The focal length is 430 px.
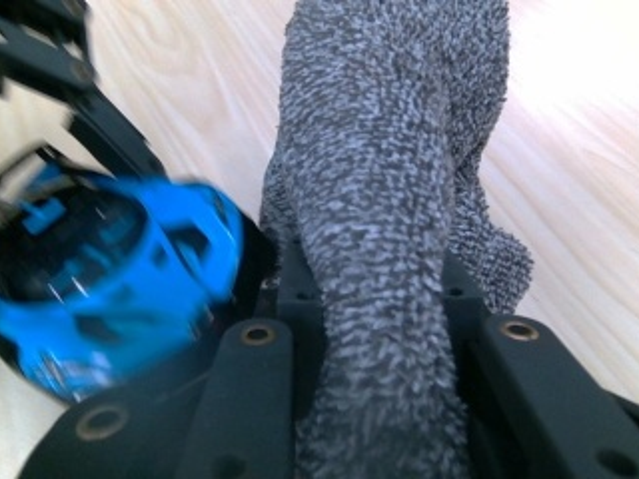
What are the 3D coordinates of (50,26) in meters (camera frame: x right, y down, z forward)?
(-0.087, -0.069, 0.140)

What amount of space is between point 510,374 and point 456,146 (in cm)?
7.1

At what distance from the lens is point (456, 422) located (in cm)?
6.8

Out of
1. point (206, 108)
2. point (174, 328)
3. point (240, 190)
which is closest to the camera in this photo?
point (174, 328)

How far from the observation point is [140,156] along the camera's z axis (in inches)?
5.87

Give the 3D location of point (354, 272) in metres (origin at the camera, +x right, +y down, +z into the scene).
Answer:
(0.006, 0.006, 0.075)

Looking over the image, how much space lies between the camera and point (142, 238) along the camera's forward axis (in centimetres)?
11.8

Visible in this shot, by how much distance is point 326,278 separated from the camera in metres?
0.077

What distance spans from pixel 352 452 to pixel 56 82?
0.464 feet

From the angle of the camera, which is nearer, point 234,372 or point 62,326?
point 234,372

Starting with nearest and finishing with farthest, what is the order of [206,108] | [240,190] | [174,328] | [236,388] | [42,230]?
1. [236,388]
2. [174,328]
3. [42,230]
4. [240,190]
5. [206,108]

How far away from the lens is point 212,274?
111 mm

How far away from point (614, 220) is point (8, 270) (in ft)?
0.849

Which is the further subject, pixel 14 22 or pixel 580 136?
pixel 580 136

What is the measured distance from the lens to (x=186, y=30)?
0.306 m

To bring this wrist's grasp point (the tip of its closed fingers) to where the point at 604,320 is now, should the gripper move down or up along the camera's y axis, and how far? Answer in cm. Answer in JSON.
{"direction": "down", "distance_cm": 2.8}

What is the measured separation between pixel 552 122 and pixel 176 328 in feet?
0.790

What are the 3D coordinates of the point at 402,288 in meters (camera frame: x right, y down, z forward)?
(0.014, 0.008, 0.073)

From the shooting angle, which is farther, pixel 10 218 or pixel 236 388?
pixel 10 218

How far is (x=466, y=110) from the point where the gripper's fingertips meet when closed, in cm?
5.1

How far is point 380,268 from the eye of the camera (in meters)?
0.074

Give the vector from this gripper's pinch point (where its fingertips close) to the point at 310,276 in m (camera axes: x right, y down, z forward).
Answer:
(-0.011, -0.002, -0.030)

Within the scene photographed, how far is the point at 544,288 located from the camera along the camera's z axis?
203mm

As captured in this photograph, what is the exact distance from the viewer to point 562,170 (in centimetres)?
23.5

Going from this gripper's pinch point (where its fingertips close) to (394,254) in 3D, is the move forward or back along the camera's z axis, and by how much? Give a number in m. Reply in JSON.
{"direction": "back", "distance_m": 0.037}

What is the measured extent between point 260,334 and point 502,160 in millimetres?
209
